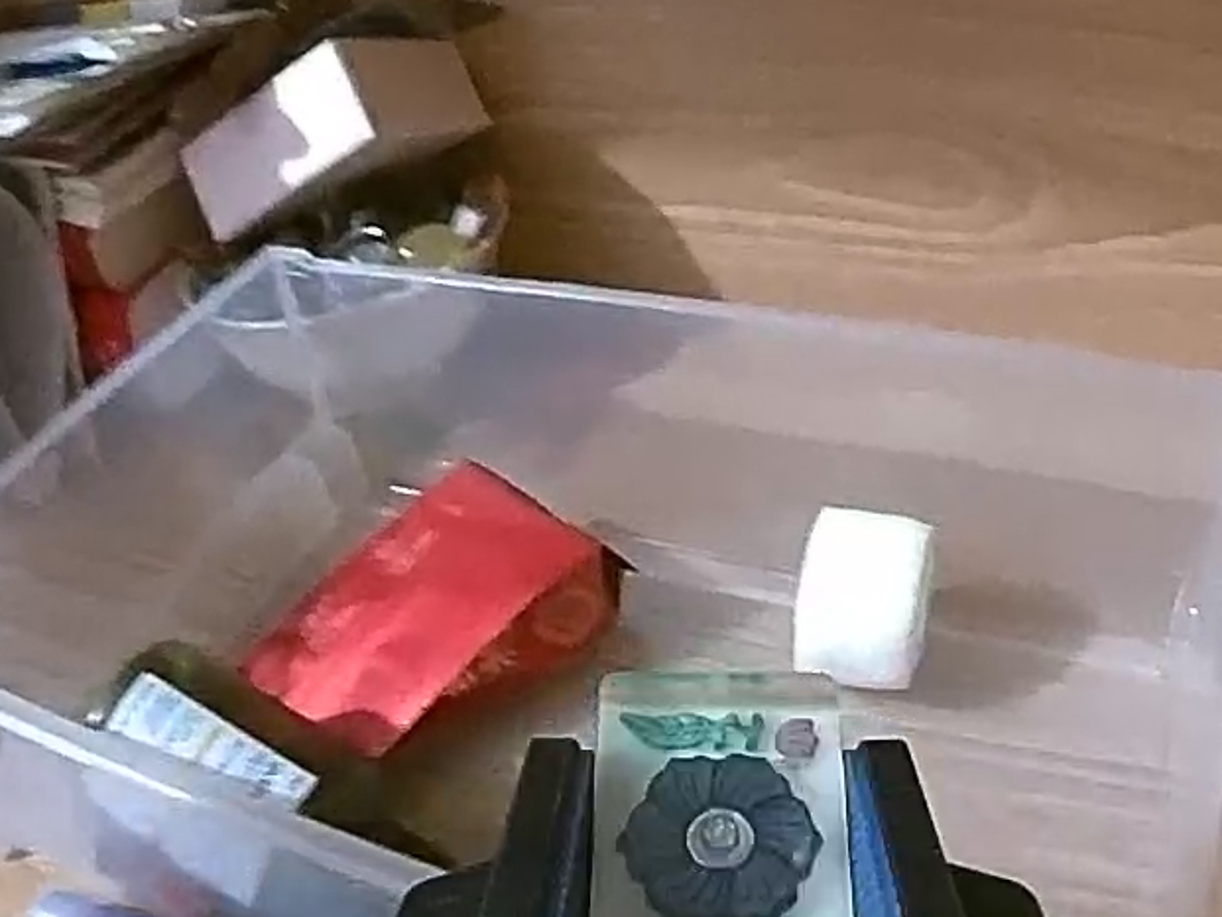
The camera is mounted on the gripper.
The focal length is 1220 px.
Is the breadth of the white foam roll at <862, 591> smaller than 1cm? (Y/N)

N

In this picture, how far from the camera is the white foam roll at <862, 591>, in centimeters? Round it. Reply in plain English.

The white foam roll at <862, 591> lies at roughly 26cm from the camera.

